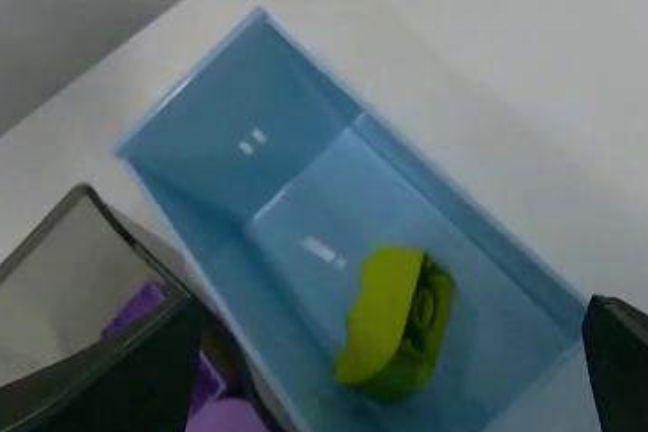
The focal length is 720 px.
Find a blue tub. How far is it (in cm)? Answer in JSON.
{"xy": [275, 177], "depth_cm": 30.3}
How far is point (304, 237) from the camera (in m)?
0.29
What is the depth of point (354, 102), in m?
0.23
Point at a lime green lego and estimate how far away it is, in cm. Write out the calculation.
Pixel: (397, 318)
Opposite edges: (375, 397), (418, 250)
Size in the image = sqrt((418 - 375)**2 + (397 - 250)**2) = 153 px
Physical size ~ 5.0 cm
Depth = focal length * physical size / size in the image = 720 * 5.0 / 153 = 23.5 cm
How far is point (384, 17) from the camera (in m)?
0.34
